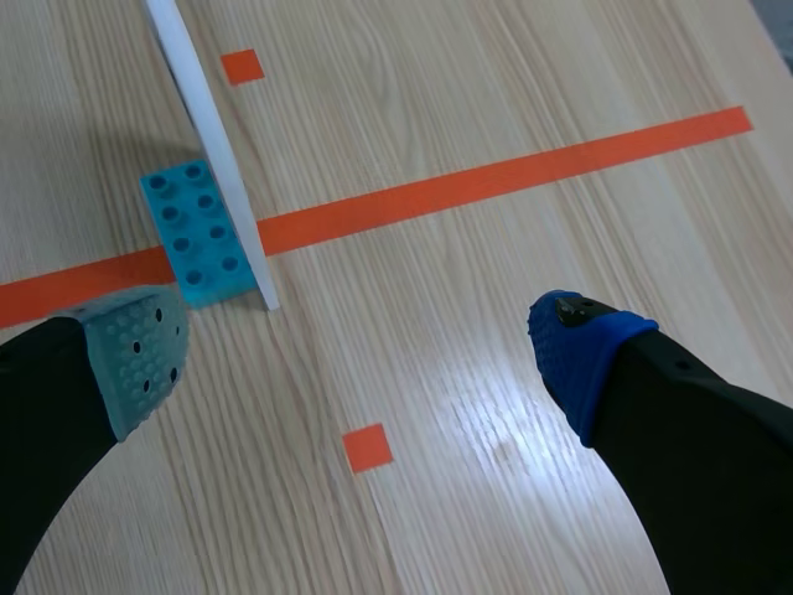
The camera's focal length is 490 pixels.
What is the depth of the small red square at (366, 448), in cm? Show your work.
Real size ≈ 2.0 cm
Edges: (347, 455), (387, 441)
Size in pixels = √((387 − 347)² + (455 − 441)²) = 42 px
Distance = focal length × real size ÷ size in pixels = 490 × 2.0 ÷ 42 = 23.3 cm
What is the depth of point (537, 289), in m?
0.28
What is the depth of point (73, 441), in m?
0.09
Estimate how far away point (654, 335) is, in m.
0.09
